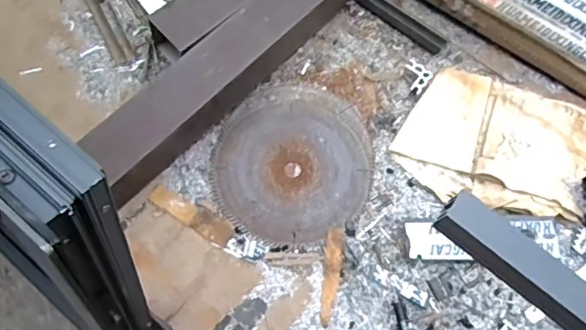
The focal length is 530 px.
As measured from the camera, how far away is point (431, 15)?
91.8cm

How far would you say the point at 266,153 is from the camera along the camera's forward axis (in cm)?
81.8

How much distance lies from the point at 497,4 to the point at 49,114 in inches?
28.15

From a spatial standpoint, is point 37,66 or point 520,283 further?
point 37,66

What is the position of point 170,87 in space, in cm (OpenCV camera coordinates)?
(-17.5, -11.0, 76.2)

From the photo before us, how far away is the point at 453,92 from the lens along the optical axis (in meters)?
0.866

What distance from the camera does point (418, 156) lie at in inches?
32.57

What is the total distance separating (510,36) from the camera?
858mm

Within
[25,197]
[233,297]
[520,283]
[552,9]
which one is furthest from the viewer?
[552,9]

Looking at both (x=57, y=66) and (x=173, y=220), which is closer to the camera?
(x=173, y=220)

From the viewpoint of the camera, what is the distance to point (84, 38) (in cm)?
88.7

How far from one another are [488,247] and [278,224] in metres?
0.439

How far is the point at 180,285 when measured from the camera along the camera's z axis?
72.3 cm

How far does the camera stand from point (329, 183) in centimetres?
80.6

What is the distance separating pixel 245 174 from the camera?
0.803 meters

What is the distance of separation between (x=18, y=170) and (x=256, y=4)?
57.5 cm

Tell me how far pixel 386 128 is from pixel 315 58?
17.1cm

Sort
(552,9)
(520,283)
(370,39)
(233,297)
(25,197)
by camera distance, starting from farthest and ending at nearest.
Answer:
(370,39) → (552,9) → (233,297) → (520,283) → (25,197)

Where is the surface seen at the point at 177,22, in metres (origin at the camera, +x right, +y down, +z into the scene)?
(-0.176, -0.217, 0.812)

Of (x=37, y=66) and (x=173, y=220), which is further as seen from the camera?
(x=37, y=66)

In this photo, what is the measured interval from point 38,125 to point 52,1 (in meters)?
0.663

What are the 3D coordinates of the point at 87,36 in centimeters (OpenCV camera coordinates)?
(-34.3, -21.4, 89.0)

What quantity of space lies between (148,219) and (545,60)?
0.664 m
